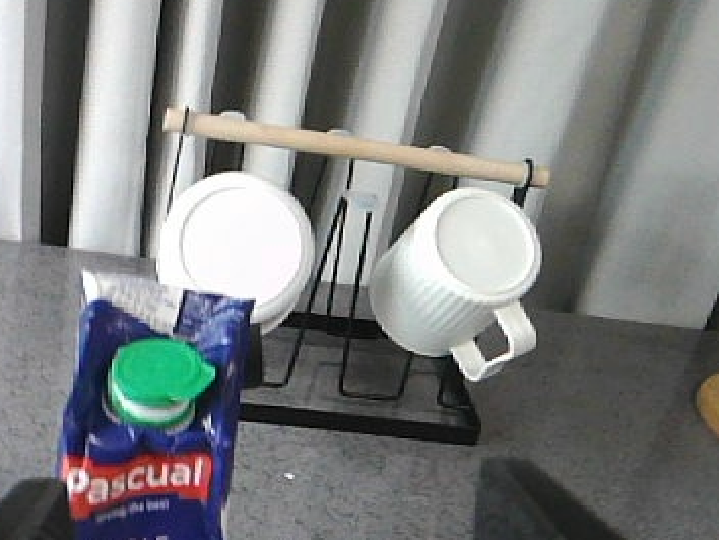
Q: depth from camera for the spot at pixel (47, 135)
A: 76.5 centimetres
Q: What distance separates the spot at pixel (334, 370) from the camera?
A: 70.2 centimetres
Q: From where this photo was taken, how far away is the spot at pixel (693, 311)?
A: 89.8 centimetres
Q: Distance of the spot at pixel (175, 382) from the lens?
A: 32.5 centimetres
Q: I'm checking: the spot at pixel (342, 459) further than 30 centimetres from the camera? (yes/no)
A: yes
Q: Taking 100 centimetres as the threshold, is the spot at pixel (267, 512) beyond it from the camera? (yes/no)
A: no
